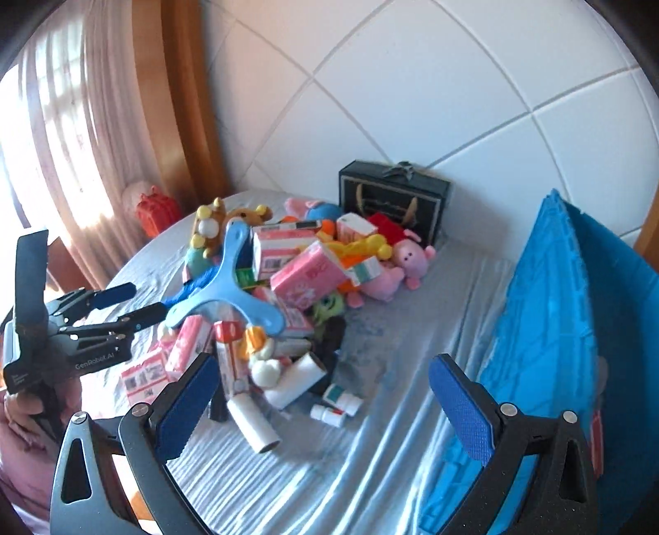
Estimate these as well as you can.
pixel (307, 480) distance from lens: 302 mm
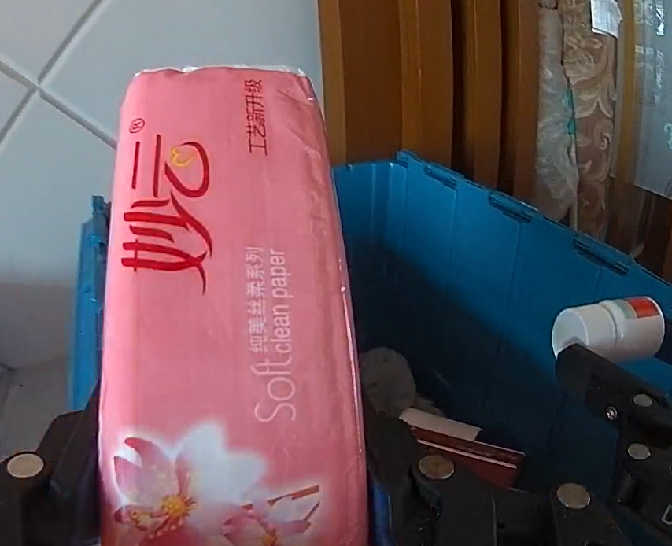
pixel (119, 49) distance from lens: 543 mm
